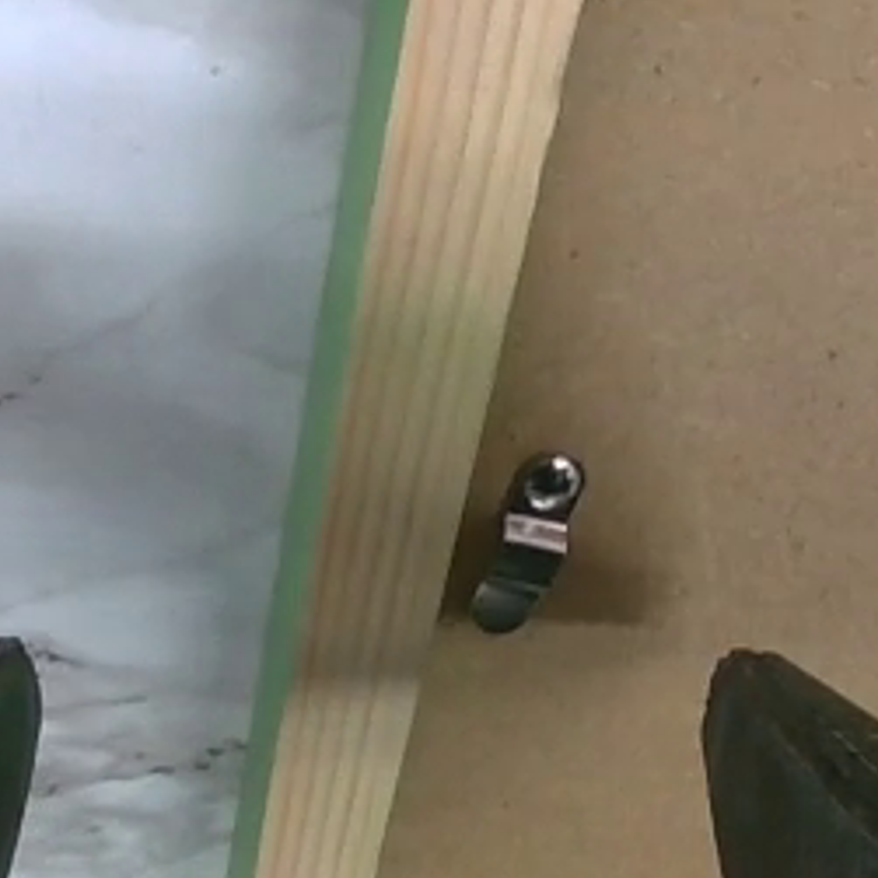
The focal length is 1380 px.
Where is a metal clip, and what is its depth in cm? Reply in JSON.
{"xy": [547, 487], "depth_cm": 16.1}
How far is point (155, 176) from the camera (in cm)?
13.9
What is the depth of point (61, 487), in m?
0.16
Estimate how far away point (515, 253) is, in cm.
13.7
